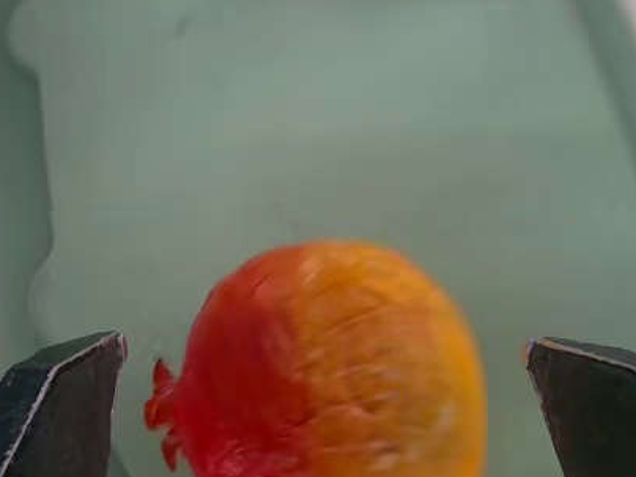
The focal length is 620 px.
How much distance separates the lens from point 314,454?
0.108m

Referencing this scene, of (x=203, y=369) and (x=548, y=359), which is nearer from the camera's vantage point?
(x=548, y=359)

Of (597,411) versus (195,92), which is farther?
(195,92)

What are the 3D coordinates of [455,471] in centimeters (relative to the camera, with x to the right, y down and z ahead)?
(2.6, 4.5, 11.7)

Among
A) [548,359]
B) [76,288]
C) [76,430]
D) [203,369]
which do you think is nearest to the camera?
[76,430]

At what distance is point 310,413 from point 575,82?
14.4 centimetres

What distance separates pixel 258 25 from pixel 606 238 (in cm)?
12.5

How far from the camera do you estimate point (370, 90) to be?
19.7 cm

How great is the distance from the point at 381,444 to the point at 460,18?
0.149m

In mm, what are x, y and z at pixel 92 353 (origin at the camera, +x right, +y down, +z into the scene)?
(-32, 16, 84)

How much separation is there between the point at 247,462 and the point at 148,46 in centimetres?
14.3

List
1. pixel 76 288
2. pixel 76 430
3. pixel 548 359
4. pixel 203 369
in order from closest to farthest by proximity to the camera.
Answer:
pixel 76 430, pixel 548 359, pixel 203 369, pixel 76 288

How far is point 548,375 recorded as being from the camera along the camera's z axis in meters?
0.098

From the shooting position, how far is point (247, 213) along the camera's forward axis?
183 mm

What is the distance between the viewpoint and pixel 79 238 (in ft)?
0.588

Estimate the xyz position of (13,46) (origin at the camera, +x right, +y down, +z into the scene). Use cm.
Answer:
(-10.1, -6.4, 20.3)

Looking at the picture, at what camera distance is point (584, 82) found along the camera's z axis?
0.200m

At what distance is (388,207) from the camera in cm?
18.3

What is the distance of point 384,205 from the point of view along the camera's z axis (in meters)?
0.184

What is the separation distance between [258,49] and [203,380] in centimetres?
12.0

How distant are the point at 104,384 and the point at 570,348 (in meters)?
0.068

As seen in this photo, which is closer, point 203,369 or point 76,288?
point 203,369

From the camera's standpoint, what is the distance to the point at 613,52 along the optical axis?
0.204 meters
